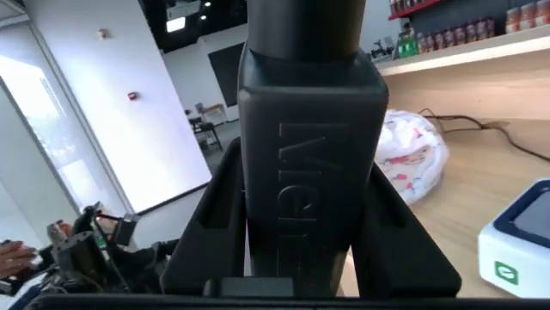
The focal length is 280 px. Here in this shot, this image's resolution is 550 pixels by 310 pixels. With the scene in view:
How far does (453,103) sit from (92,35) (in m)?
3.516

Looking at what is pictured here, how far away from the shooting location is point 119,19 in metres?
3.041

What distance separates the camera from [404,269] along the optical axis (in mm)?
67

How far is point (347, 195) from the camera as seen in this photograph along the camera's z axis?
0.079 m

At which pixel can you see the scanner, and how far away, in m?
(516, 250), 0.242 m

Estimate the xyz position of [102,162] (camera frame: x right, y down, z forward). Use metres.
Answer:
(-1.979, 0.096, 3.223)

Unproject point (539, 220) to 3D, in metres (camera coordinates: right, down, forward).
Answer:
(0.245, 0.061, 0.256)

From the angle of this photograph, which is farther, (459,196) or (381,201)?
(459,196)

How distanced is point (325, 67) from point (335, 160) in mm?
23

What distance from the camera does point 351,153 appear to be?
0.071 m

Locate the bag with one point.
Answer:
(412,151)

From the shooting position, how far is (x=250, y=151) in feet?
0.233

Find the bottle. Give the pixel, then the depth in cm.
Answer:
(305, 129), 6.7 cm

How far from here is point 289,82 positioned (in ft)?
0.207

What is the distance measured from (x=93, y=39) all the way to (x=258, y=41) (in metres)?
3.714

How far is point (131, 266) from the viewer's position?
17.60 inches

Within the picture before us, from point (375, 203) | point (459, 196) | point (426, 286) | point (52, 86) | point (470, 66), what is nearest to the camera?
point (426, 286)

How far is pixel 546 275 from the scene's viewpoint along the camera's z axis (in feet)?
0.738

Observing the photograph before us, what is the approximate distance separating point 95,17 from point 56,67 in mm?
675

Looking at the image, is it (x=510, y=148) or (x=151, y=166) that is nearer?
(x=510, y=148)
